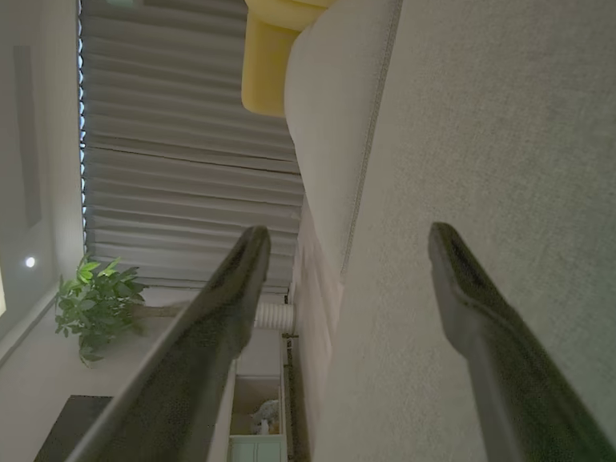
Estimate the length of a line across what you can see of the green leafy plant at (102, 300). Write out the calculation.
Actual size ≈ 76.0 cm
Edges: (64, 335), (137, 270)
Size in pixels = √((137 − 64)² + (335 − 270)²) = 98 px
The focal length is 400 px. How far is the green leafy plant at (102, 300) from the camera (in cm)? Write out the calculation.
Distance from the camera = focal length × actual size ÷ size in pixels = 400 × 76.0 ÷ 98 = 310.2 cm
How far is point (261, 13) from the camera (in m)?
2.034
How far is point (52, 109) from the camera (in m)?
3.291
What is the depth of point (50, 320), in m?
3.389
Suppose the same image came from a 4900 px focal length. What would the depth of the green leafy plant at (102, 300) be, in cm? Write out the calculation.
Distance from the camera = focal length × actual size ÷ size in pixels = 4900 × 76.0 ÷ 98 = 3800.0 cm
